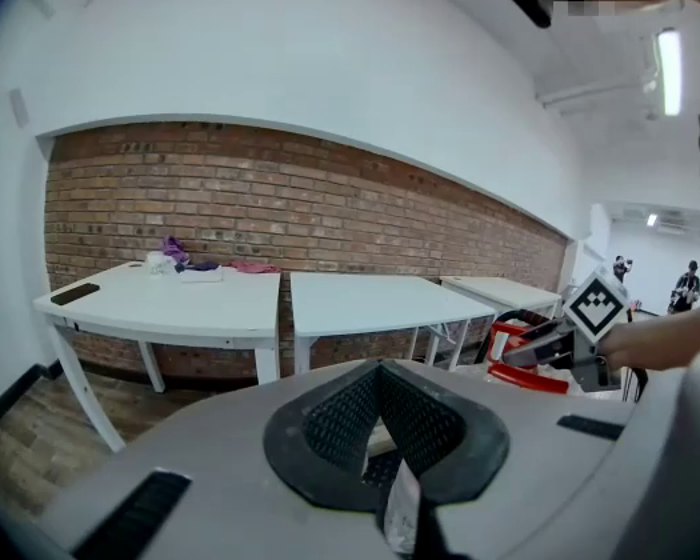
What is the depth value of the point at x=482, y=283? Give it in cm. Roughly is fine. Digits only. 124
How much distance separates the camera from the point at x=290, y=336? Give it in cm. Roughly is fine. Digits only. 111
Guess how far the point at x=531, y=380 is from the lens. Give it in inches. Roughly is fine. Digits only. 7
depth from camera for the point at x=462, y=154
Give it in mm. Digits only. 980
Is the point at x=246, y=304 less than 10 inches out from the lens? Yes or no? No
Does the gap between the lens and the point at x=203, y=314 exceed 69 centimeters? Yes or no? No
